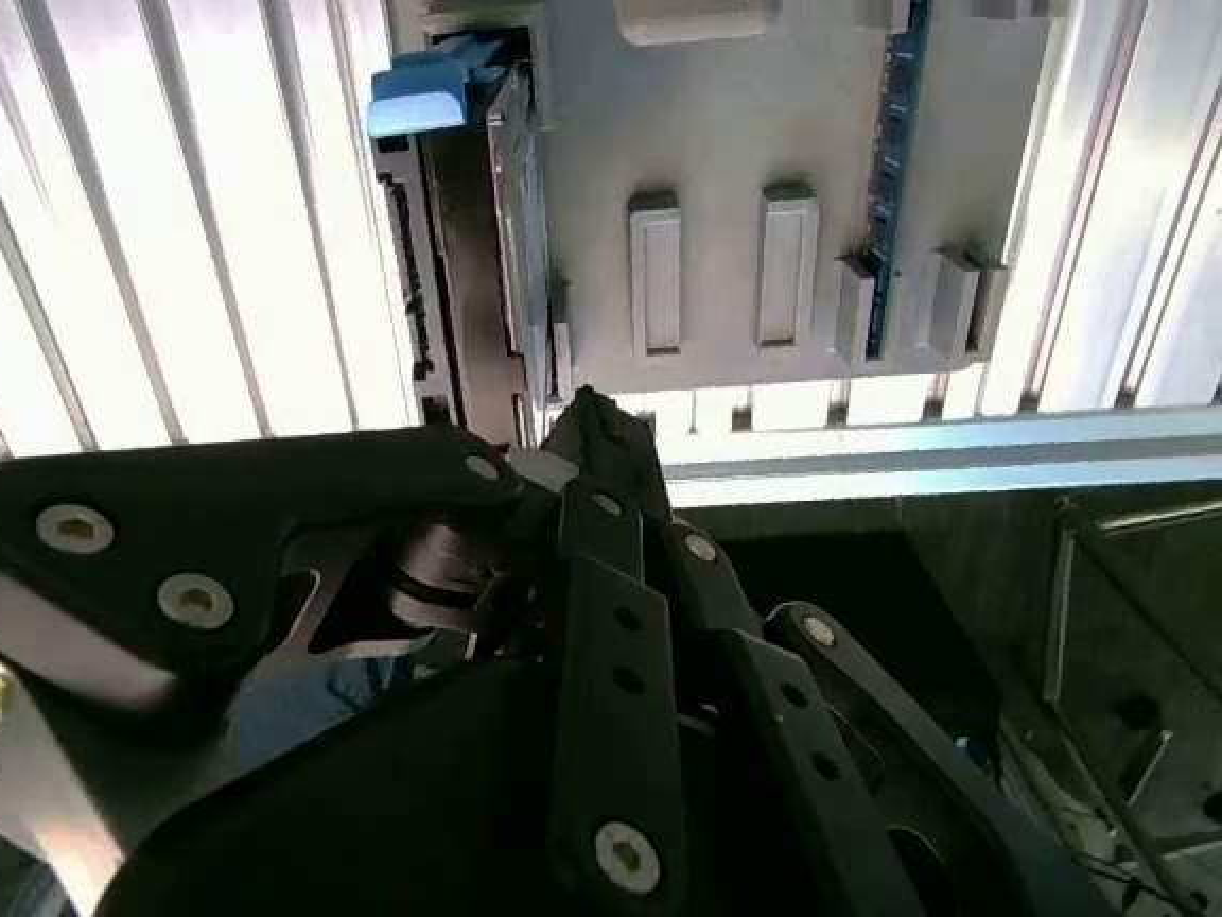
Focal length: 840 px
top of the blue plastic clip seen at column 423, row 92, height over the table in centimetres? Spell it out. sixteen centimetres
